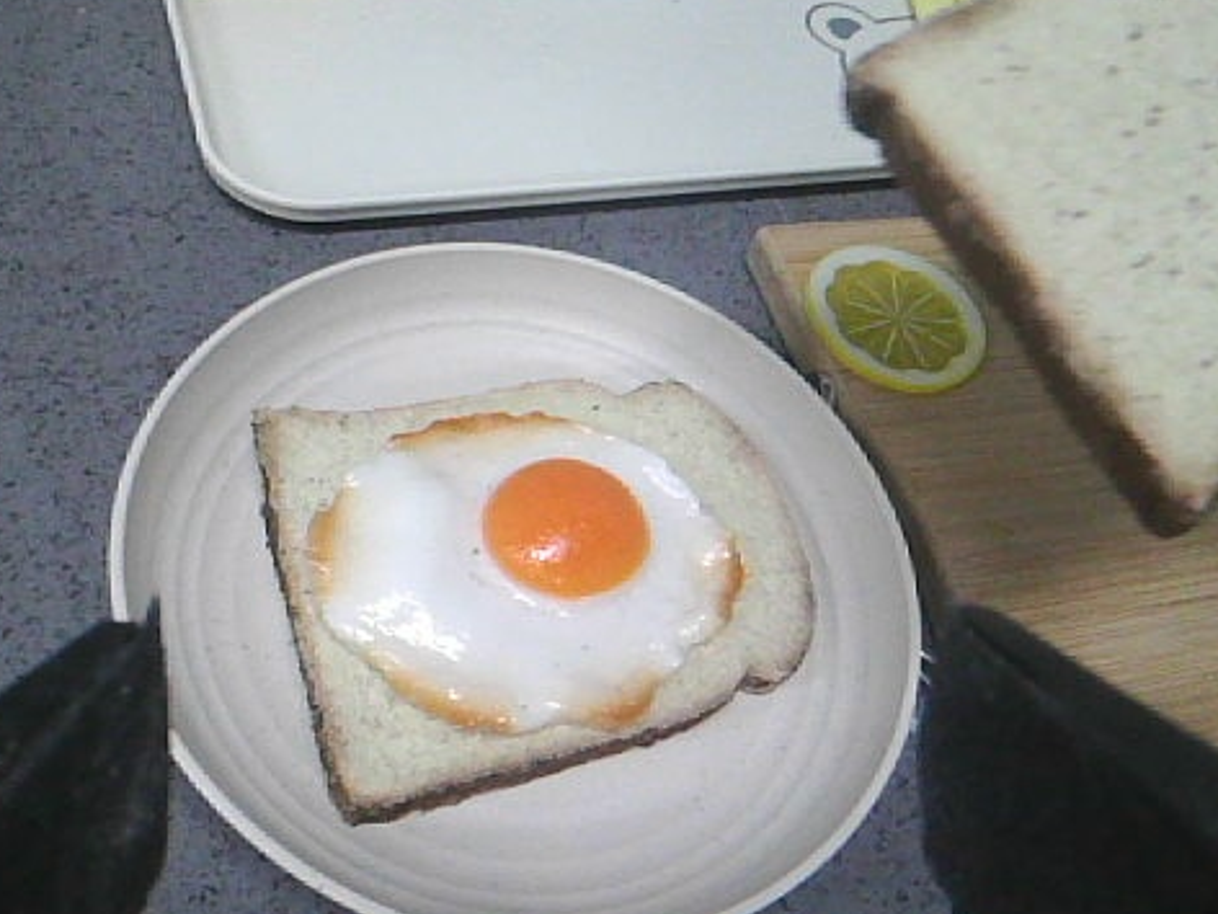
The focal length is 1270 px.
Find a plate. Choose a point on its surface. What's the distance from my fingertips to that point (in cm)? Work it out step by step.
Where the fingertips would meet: at (536, 766), depth ≈ 11.6 cm
Plate: at (638, 850), depth ≈ 29.4 cm
Ahead = object depth - fingertip depth = 29.4 - 11.6 = 17.8 cm
Right of the fingertips ≈ 2.3 cm
Down from the fingertips ≈ 6.9 cm
Total distance = sqrt(ahead^2 + right^2 + down^2) = sqrt(17.8^2 + 2.3^2 + 6.9^2) = 19.2 cm
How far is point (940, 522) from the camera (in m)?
0.369
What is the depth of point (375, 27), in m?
0.467
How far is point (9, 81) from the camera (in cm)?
40.9
